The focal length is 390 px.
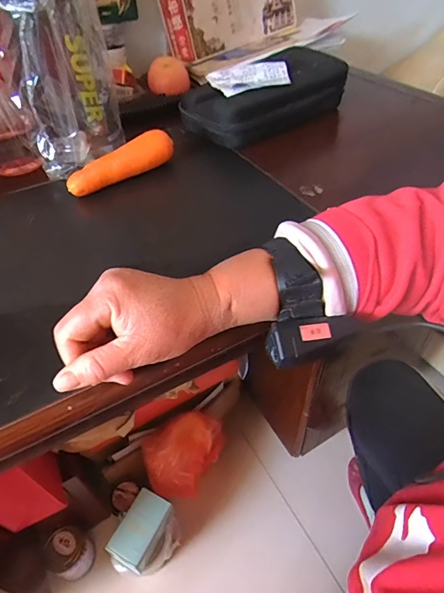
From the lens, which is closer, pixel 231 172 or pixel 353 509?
pixel 231 172

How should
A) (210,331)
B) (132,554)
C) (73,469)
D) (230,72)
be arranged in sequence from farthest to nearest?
(73,469)
(132,554)
(230,72)
(210,331)

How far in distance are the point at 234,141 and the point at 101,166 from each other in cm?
20.0

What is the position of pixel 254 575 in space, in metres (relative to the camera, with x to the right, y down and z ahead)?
(0.075, 0.639, 0.894)

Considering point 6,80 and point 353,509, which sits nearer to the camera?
point 6,80

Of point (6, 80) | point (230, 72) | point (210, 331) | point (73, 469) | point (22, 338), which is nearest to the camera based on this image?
point (210, 331)

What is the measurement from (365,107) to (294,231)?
702mm

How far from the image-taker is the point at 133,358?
268mm

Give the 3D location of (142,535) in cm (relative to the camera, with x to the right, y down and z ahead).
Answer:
(-15.4, 46.2, 75.3)

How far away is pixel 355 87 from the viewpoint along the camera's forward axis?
31.61 inches

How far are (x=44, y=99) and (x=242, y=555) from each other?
38.99 inches

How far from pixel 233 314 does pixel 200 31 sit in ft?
2.119

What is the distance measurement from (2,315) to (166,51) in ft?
1.967

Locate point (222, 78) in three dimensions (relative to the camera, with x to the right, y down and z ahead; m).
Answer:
(0.001, -0.349, 0.625)

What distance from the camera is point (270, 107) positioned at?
648mm

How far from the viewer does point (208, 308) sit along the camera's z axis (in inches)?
11.46

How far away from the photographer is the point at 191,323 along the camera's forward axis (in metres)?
0.282

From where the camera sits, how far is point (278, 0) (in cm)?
77.1

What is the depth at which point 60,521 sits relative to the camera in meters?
0.847

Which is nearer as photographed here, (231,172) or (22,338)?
(22,338)

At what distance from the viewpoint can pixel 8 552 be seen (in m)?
0.764

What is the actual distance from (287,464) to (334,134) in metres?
0.758

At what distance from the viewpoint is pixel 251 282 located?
0.983ft
